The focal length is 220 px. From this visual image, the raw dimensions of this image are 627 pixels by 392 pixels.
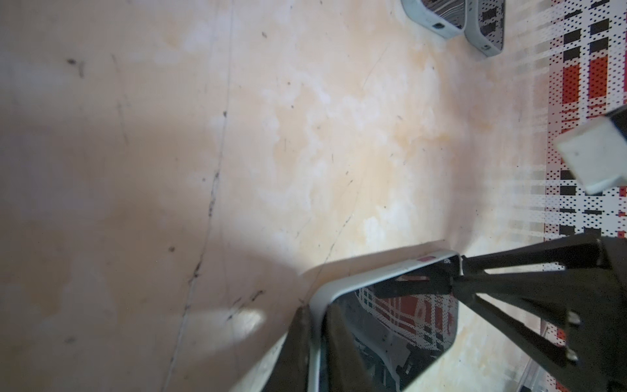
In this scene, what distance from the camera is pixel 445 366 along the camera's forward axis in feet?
0.638

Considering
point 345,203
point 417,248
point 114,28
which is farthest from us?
point 417,248

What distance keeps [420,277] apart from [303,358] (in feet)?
0.352

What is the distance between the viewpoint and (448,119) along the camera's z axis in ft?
0.593

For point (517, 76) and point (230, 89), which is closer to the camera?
point (230, 89)

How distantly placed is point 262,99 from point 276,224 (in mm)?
47

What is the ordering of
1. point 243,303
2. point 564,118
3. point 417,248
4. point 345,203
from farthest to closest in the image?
point 564,118
point 417,248
point 345,203
point 243,303

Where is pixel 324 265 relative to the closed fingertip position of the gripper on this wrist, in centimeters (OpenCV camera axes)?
(0.3, -1.8, 1.4)

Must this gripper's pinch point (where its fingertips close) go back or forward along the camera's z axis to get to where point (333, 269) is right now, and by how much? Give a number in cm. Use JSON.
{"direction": "forward", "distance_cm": 1.8}

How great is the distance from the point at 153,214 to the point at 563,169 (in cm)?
69.1

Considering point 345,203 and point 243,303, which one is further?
point 345,203

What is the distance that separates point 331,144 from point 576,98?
629mm

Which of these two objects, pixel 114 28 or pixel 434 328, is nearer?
pixel 114 28

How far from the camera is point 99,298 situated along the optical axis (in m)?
0.062

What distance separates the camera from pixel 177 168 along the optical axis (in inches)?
2.80

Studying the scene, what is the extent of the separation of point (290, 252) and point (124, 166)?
63 mm

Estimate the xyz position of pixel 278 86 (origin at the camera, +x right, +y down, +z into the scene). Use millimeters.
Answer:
(-17, -41, 90)

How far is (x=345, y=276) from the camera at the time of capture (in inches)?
4.64

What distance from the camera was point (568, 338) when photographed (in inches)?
4.85

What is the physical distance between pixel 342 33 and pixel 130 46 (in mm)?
88

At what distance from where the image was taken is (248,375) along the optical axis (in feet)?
0.289

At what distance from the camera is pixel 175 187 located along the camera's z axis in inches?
2.80

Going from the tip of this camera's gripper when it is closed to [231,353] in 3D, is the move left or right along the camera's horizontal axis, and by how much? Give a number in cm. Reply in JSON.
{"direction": "left", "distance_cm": 3.2}

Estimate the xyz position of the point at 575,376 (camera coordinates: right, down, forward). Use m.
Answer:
(0.139, 0.093, 0.120)

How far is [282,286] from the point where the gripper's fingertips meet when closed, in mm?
20

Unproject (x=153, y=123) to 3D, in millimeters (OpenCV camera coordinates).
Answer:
(-50, -20, 67)

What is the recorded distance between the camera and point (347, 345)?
0.232 feet
